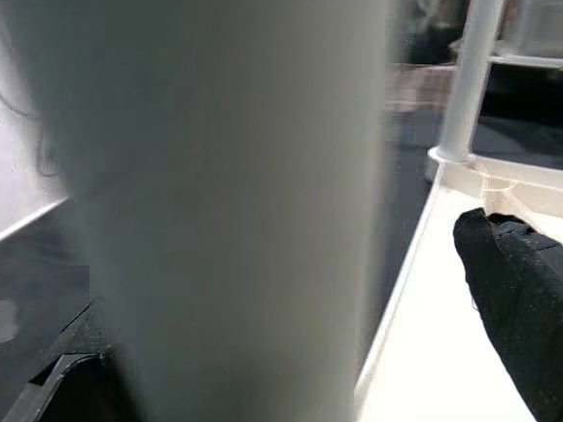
pixel column 494, row 224 to pixel column 79, row 60 depth separation - 5 cm.
depth of pixel column 507, row 233 - 8 cm.
depth reading for pixel column 79, row 42 - 4 cm.
